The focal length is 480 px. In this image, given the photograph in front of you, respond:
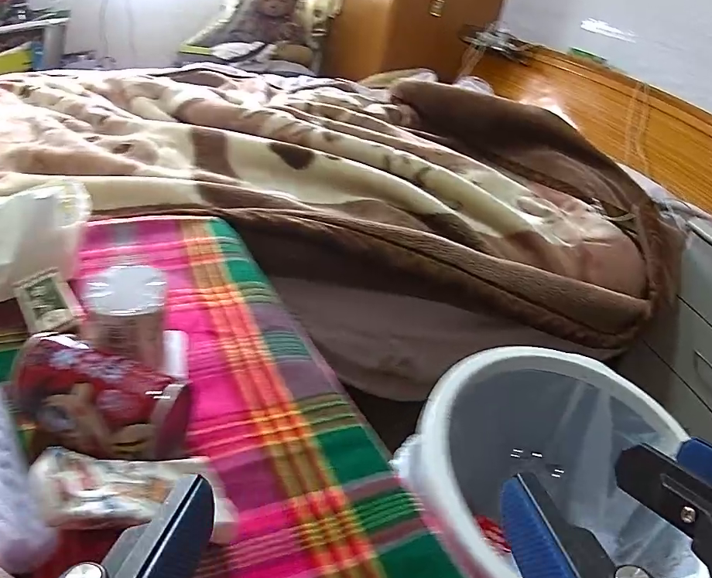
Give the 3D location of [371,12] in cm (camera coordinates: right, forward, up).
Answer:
(6.8, 194.7, 129.2)

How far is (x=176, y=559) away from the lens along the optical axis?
0.268 feet

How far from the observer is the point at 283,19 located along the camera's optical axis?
2205 mm

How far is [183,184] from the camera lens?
1.891 feet

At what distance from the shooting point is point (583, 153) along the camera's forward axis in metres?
1.038

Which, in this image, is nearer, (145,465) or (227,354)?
(145,465)

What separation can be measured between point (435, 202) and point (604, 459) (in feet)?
1.474

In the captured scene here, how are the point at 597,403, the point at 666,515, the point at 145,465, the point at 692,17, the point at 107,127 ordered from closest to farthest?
the point at 666,515 < the point at 145,465 < the point at 597,403 < the point at 107,127 < the point at 692,17

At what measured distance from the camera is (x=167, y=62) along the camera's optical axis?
2221 millimetres

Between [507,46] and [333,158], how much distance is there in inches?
54.06

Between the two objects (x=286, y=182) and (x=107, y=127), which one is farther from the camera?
(x=107, y=127)

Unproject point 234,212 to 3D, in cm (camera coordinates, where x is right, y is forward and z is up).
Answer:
(-12.9, 49.3, 8.3)

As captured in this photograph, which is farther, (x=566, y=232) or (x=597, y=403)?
(x=566, y=232)

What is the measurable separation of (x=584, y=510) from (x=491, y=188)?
2.121 ft

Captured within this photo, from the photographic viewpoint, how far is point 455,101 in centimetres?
113.9

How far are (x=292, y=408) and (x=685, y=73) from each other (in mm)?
1617

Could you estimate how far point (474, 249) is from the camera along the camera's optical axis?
0.678 m

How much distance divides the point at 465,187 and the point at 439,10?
1527 mm

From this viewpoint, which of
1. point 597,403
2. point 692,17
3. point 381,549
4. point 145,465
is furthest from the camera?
point 692,17

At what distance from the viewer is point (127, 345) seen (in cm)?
22.0

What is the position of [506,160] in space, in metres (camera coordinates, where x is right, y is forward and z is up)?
(0.363, 1.099, 0.322)

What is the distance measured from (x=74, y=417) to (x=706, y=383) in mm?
1038

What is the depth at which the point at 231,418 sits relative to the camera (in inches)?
9.74
